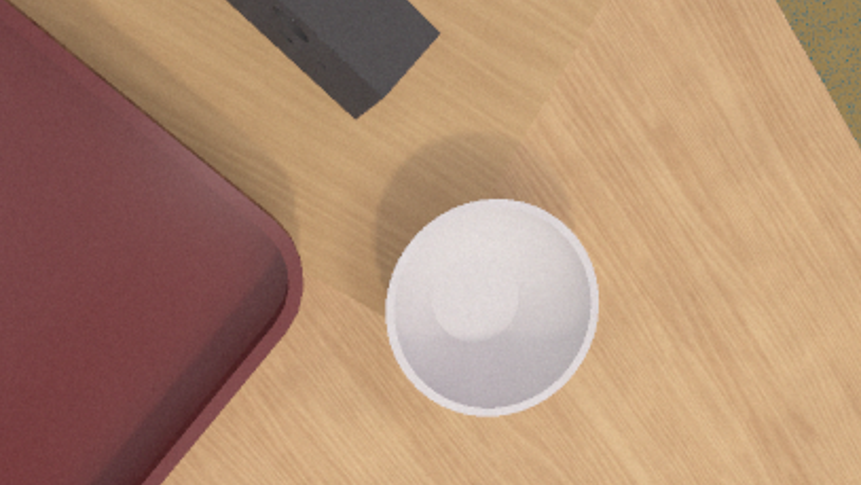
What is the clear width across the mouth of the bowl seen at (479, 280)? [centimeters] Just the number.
10.2

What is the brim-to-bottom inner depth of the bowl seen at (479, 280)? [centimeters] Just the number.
3.2

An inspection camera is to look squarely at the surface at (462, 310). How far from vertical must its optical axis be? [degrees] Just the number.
0

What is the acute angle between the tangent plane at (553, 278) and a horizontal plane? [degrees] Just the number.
45

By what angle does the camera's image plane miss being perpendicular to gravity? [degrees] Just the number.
14

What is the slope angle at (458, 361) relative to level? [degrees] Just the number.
39

